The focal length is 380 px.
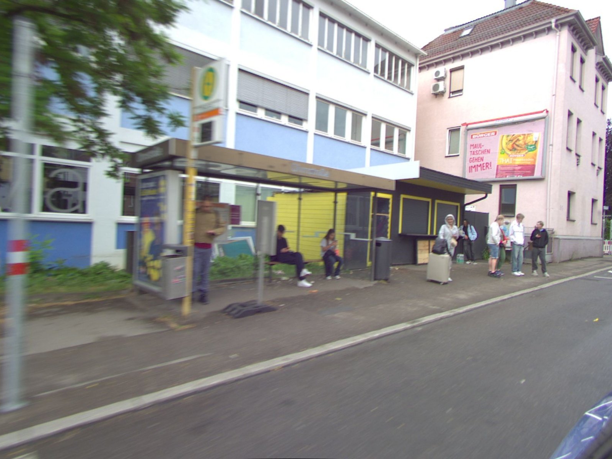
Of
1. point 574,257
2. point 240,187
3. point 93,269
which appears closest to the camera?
point 93,269

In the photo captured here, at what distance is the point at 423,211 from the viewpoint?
13431 millimetres

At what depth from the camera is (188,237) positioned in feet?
21.2

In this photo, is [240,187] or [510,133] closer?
[240,187]

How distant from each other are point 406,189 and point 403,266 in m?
2.42

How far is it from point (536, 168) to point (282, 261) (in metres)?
15.1

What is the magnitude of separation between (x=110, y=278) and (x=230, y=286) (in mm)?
2627

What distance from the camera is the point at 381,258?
9.38 metres

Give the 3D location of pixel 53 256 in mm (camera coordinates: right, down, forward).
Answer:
(-6326, 643, 9308)

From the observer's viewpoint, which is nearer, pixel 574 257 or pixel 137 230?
pixel 137 230

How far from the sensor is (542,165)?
17.8 metres

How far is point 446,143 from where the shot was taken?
882 inches

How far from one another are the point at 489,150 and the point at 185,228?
58.2 ft

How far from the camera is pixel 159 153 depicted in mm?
5711

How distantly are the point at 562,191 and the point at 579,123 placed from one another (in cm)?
405

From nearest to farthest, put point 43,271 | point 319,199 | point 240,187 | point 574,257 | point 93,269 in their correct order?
point 43,271 → point 93,269 → point 319,199 → point 240,187 → point 574,257

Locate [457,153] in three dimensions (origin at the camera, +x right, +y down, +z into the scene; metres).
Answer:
(8.21, -3.95, 20.90)

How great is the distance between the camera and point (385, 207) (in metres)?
12.4

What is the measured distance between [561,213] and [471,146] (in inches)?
208

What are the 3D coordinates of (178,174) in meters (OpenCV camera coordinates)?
(-2.00, -0.83, 5.87)

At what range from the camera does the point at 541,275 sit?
38.6ft

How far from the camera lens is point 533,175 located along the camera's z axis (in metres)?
17.9

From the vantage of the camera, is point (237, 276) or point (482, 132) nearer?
point (237, 276)
